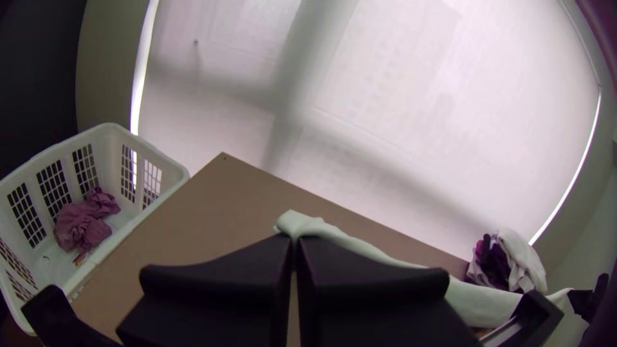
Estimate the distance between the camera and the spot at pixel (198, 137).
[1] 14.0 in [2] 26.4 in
[2]
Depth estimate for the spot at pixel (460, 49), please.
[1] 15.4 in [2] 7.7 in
[1]
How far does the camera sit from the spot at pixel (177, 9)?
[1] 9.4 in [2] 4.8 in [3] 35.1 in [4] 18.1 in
[4]
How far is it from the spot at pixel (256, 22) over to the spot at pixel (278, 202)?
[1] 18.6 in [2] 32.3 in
[1]
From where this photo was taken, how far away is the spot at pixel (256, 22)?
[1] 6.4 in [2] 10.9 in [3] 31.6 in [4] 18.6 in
[4]
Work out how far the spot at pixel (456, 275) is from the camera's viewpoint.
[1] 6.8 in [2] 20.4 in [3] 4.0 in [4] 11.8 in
[2]
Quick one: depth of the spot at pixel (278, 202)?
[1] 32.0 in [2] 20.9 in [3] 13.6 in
[2]
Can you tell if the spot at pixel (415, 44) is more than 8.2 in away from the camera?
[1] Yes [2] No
[1]
